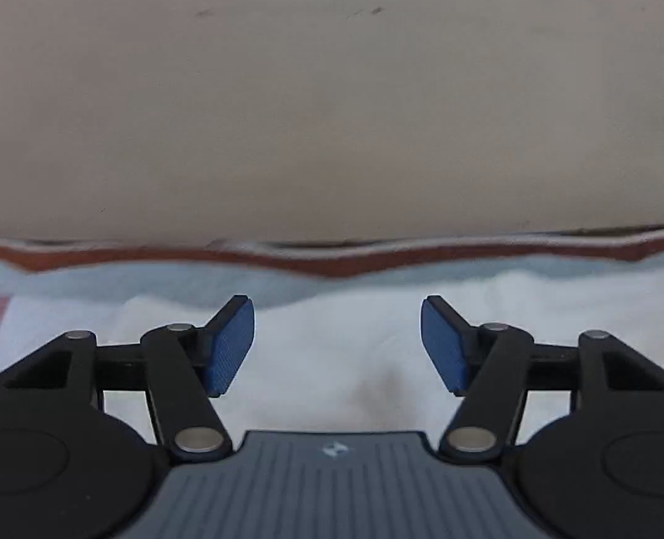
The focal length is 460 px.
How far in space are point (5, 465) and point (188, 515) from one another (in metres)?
0.03

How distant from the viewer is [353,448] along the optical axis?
66 mm

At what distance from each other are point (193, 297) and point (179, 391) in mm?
211

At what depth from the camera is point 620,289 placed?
11.70 inches

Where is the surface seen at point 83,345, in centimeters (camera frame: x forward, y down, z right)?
(9.0, 1.8, -5.4)

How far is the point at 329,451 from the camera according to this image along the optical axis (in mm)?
65

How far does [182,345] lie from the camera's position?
0.10 metres

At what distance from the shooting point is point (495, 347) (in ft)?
0.31

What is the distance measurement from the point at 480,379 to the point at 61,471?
0.238 feet

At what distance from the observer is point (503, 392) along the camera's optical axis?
78 mm

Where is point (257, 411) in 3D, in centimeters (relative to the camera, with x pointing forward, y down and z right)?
(24.1, 7.7, -4.0)

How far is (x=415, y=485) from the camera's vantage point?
5.7cm

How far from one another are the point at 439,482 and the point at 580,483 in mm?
20

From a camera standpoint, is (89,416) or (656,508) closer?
(656,508)

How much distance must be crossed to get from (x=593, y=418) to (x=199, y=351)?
83 millimetres

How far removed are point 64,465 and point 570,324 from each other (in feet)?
0.99

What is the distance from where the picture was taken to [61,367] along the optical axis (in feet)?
0.28

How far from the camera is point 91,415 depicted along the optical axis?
67 mm

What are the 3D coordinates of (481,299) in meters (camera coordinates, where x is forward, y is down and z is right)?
(0.287, 0.021, 0.096)
